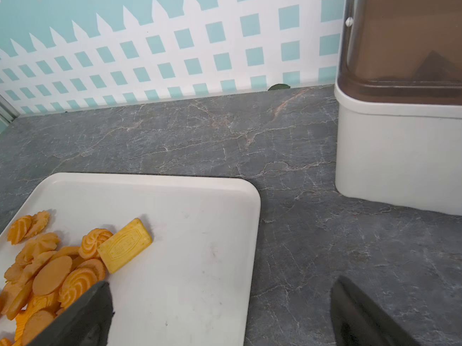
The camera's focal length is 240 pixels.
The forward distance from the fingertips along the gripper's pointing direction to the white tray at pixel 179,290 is 10.5 centimeters.
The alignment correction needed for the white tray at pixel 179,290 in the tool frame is 4.1 centimeters left and 13.5 centimeters down.
